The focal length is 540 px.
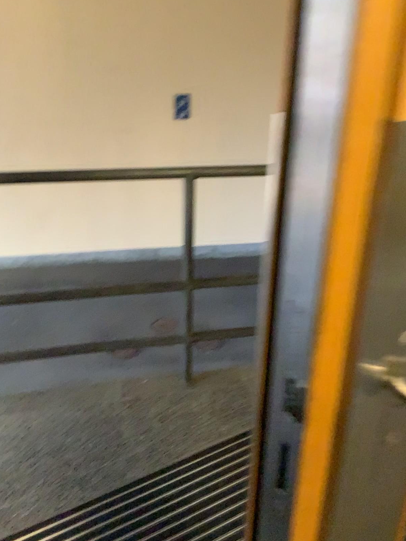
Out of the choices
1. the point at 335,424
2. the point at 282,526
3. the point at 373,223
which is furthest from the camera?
the point at 282,526

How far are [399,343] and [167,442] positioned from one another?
58.6 inches

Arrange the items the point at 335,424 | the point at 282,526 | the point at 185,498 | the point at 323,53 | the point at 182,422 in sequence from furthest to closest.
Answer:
the point at 182,422
the point at 185,498
the point at 282,526
the point at 335,424
the point at 323,53

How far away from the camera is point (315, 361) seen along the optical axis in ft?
1.88

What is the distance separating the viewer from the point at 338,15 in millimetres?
428

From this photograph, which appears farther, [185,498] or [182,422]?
[182,422]

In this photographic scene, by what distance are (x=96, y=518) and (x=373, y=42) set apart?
1.64m

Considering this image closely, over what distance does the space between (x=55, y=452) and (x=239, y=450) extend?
0.65 m

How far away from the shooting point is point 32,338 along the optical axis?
4.25m

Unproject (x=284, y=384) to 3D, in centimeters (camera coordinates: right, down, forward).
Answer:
(9, 12, 59)

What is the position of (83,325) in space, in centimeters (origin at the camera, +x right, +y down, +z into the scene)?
(-95, 44, 434)

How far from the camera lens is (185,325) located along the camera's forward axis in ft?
7.25

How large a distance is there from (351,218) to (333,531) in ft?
1.46

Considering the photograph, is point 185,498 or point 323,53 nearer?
point 323,53

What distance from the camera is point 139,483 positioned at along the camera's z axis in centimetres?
181

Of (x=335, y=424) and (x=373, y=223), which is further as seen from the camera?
(x=335, y=424)

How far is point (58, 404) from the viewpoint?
2145mm

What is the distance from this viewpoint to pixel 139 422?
208cm

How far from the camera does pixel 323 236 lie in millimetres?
503

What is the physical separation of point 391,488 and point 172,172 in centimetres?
143

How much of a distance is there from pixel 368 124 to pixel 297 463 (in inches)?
15.4

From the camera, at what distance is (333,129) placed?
1.51 feet

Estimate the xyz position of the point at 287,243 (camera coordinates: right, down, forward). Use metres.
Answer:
(0.08, -0.03, 0.54)
